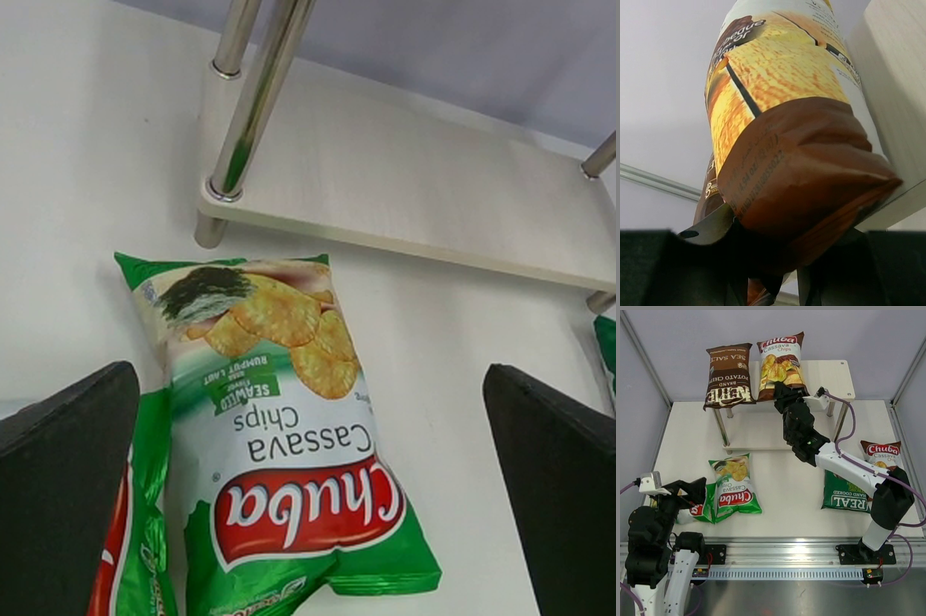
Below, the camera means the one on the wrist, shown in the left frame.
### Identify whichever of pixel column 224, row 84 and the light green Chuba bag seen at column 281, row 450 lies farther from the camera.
pixel column 224, row 84

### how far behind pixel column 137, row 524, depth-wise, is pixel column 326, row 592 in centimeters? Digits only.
8.0

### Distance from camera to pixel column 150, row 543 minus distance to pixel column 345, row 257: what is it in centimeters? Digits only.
-25.1

